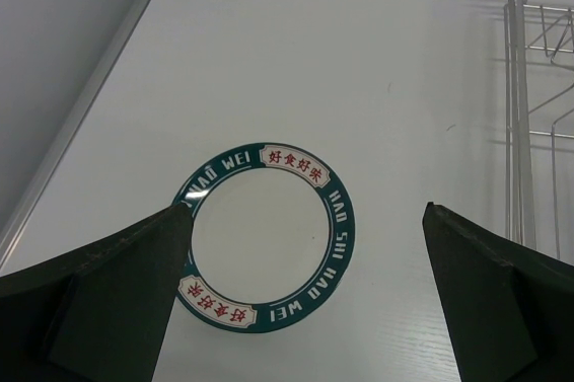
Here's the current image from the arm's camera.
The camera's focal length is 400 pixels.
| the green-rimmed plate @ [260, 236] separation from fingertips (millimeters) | 234 |
